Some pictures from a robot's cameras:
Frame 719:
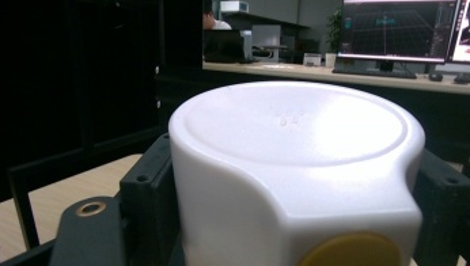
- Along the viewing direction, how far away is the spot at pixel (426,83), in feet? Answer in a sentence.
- From the viewpoint of this photo, the spot at pixel (426,83) is 4.2 ft away.
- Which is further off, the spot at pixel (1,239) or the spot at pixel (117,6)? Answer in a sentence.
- Seen from the camera, of the spot at pixel (1,239) and the spot at pixel (117,6) the further one is the spot at pixel (117,6).
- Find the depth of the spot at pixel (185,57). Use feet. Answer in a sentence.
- Along the camera's viewing axis, the spot at pixel (185,57) is 5.0 ft out.
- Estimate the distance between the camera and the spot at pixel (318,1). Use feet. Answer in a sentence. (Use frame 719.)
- From the lens, the spot at pixel (318,1) is about 18.6 ft away.
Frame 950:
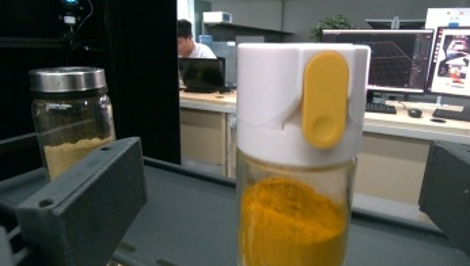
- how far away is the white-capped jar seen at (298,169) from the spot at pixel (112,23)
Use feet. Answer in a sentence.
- The spot at pixel (112,23) and the white-capped jar seen at (298,169) sit about 4.8 ft from each other.
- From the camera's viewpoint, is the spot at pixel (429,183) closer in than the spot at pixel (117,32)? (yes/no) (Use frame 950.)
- yes
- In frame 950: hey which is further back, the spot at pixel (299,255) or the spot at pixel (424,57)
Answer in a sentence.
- Of the spot at pixel (299,255) and the spot at pixel (424,57), the one with the larger depth is the spot at pixel (424,57).
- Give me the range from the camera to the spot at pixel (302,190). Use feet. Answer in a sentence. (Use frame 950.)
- The camera is separated from the spot at pixel (302,190) by 0.4 ft.
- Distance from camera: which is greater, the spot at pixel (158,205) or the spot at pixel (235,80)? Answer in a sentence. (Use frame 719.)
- Comparing how far the spot at pixel (158,205) and the spot at pixel (235,80) are from the camera, the farther is the spot at pixel (235,80).
